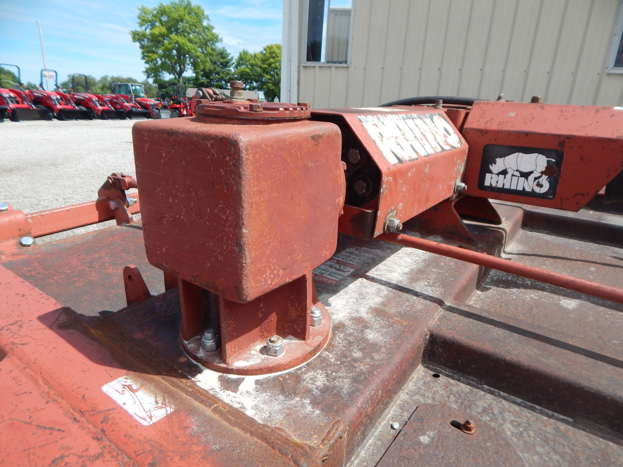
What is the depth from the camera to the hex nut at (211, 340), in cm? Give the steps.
Opposite edges: (210, 328), (210, 351)
True span across the view ≈ 4.0 cm
Apparent span = 351 − 328 = 23 px
Focal length ≈ 400 px
Distance = focal length × true span ÷ apparent span = 400 × 4.0 ÷ 23 = 69.6 cm
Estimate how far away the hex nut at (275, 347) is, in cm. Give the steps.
Opposite edges: (275, 334), (275, 356)
True span across the view ≈ 3.7 cm
Apparent span = 356 − 334 = 22 px
Distance = focal length × true span ÷ apparent span = 400 × 3.7 ÷ 22 = 67.3 cm
